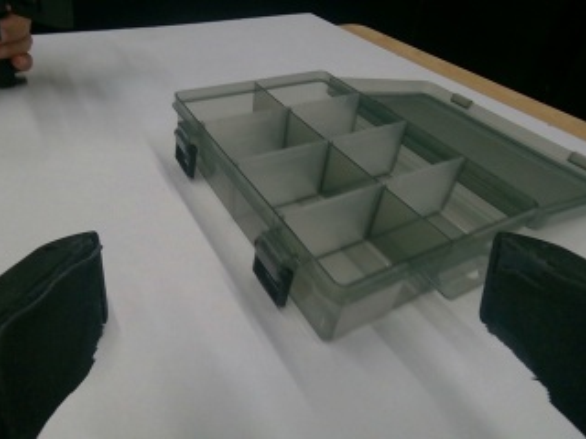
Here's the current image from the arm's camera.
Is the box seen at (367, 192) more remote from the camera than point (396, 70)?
no
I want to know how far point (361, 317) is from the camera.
18.5 cm or so.
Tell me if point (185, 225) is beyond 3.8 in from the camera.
yes
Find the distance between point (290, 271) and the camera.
Roughly 17.8 cm from the viewpoint.
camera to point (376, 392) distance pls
I'd say 17.0 cm.
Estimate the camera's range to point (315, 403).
About 16.3 cm.
